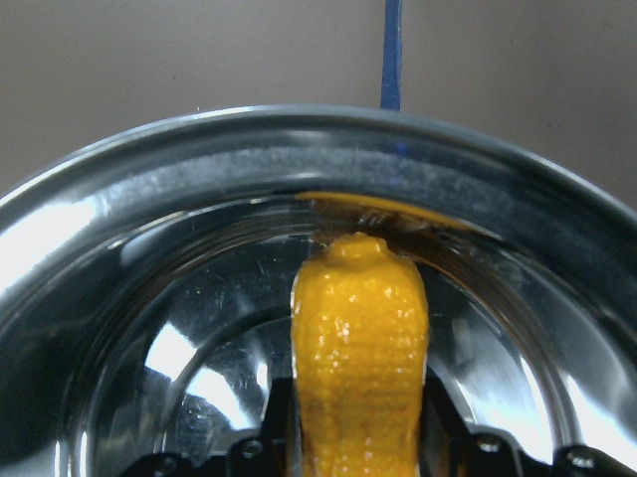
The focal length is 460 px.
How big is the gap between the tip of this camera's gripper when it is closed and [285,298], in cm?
5.6

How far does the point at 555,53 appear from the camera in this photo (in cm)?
23.2

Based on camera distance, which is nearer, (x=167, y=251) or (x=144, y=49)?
(x=167, y=251)

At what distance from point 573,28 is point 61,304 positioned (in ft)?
0.85

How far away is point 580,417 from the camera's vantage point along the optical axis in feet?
0.49

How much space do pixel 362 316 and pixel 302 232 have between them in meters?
0.06

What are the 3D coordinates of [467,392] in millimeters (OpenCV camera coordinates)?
(57, 63, 185)

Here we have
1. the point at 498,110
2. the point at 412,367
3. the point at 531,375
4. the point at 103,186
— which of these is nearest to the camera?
the point at 103,186

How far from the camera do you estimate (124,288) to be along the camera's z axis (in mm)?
153

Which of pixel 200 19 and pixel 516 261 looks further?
pixel 200 19

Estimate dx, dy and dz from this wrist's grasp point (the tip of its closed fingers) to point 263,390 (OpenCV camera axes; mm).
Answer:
(-37, 6, 37)

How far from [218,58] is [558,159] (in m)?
0.18

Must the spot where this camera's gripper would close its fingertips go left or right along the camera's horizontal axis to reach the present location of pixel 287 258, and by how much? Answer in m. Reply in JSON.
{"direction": "left", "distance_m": 0.026}

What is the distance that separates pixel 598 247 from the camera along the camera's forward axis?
11.1 centimetres

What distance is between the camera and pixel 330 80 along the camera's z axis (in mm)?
235

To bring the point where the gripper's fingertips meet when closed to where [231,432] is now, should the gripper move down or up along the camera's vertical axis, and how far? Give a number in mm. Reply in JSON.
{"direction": "down", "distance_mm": 24}

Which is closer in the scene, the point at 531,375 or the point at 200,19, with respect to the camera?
the point at 531,375

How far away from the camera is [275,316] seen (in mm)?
197

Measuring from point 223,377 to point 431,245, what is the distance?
0.10 metres

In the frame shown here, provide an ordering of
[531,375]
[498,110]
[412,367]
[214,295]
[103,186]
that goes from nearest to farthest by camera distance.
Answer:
[103,186] < [412,367] < [531,375] < [214,295] < [498,110]

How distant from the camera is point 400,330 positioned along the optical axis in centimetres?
13.2

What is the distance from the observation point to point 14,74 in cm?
24.1

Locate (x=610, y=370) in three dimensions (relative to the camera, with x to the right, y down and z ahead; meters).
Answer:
(0.082, 0.039, 0.132)

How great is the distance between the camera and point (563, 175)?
0.11m

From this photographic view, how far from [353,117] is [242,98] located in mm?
149

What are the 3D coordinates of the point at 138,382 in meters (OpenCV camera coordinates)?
(-0.074, 0.058, 0.182)

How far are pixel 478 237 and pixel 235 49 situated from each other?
0.557 feet
